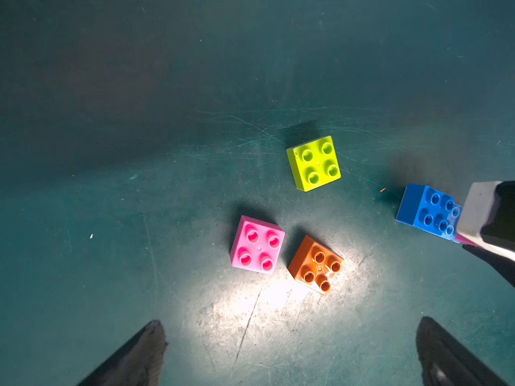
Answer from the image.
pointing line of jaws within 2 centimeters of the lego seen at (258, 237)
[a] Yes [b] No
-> b
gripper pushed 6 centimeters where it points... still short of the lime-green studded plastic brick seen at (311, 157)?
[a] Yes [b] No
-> a
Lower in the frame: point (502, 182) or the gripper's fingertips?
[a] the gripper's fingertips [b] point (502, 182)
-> a
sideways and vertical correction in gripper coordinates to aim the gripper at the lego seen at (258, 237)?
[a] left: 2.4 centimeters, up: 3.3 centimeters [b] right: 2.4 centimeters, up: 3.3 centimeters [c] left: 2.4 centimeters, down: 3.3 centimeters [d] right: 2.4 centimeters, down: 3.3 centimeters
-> c
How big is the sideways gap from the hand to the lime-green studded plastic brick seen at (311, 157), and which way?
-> Right: 1.4 centimeters
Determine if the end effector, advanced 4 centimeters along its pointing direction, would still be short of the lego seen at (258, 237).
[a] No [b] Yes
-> b
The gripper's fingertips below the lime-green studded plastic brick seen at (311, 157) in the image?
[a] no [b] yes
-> b
